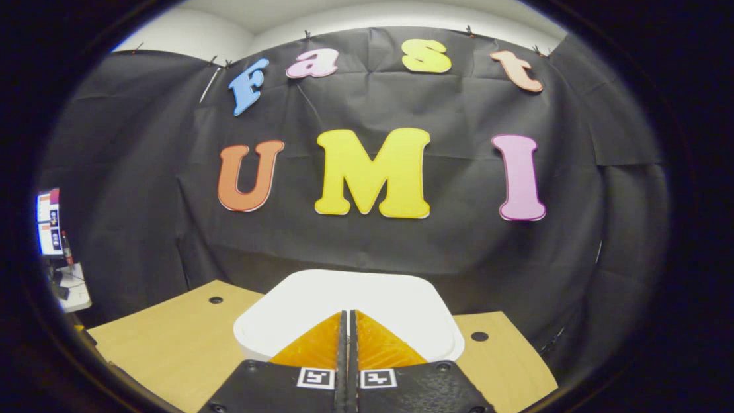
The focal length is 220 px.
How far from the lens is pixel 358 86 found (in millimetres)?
623

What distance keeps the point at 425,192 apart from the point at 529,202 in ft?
1.08

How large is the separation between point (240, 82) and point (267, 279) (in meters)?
1.07

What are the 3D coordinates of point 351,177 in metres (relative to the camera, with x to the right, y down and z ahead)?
(-0.046, -0.098, 0.621)

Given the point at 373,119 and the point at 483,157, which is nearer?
the point at 483,157

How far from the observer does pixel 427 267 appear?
0.57m

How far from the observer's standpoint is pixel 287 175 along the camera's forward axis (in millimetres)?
659

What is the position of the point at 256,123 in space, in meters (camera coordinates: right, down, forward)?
(-0.435, -0.389, 0.698)

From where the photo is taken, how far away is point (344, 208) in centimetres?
62.4

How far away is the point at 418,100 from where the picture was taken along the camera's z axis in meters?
0.59

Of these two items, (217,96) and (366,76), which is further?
(217,96)

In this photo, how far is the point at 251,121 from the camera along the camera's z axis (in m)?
0.70

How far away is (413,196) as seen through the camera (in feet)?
1.92

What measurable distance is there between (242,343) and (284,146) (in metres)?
0.69

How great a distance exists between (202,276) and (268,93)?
3.237ft

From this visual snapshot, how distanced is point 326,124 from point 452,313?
2.672 feet

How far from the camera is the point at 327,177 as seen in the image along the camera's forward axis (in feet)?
2.08

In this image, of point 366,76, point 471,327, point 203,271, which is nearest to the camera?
point 471,327

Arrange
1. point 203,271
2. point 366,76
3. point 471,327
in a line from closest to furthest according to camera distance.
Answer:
1. point 471,327
2. point 366,76
3. point 203,271

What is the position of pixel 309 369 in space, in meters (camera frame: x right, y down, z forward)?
(-0.024, 0.080, 0.062)

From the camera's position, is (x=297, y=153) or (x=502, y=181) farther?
(x=297, y=153)

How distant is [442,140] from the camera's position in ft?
1.87

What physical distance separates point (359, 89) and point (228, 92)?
0.70 meters
